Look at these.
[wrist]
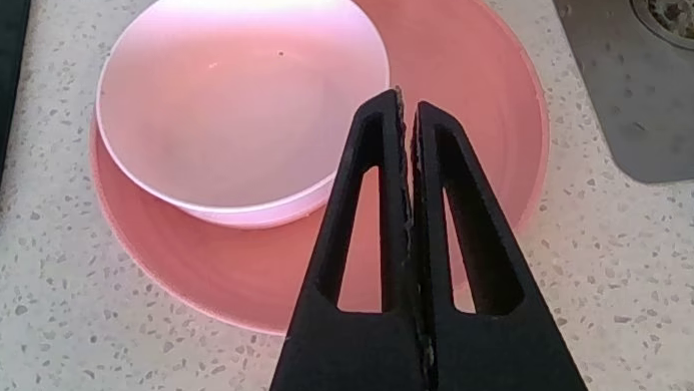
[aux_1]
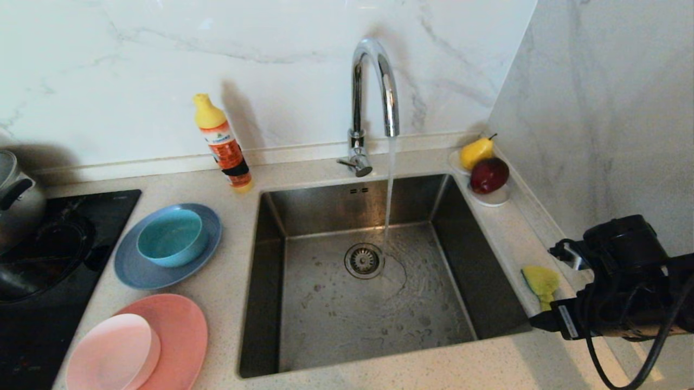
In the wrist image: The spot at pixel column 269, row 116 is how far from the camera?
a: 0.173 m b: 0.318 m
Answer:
b: 0.318 m
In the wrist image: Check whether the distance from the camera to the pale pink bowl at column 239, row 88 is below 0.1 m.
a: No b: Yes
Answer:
a: No
